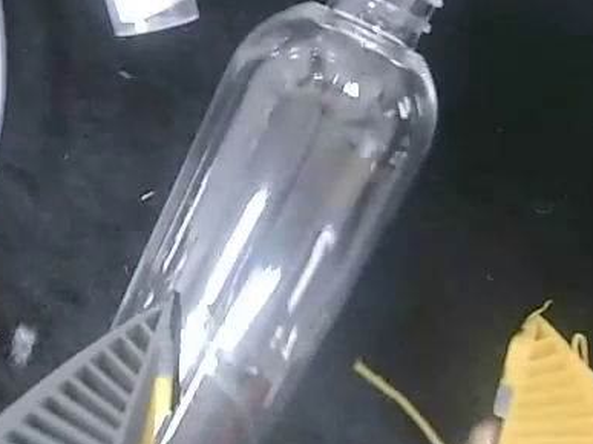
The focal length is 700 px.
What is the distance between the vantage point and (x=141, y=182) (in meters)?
0.176

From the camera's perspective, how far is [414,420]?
18.3 cm

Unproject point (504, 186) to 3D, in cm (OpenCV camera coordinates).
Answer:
(4.8, -0.8, 16.4)

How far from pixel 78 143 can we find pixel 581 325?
5.16 inches

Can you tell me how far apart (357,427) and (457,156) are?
0.248 ft

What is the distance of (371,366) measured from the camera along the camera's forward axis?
181 millimetres

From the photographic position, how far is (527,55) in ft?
0.514

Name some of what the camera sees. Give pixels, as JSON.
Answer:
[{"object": "clear uncapped bottle", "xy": [288, 202]}]

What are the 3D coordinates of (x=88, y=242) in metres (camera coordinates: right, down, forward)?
(-0.055, 0.005, 0.182)

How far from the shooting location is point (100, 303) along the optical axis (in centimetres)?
18.6

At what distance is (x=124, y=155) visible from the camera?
0.174m

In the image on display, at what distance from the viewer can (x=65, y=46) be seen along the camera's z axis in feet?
0.556

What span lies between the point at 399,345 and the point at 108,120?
9.3 cm

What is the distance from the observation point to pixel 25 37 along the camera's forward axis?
171 mm
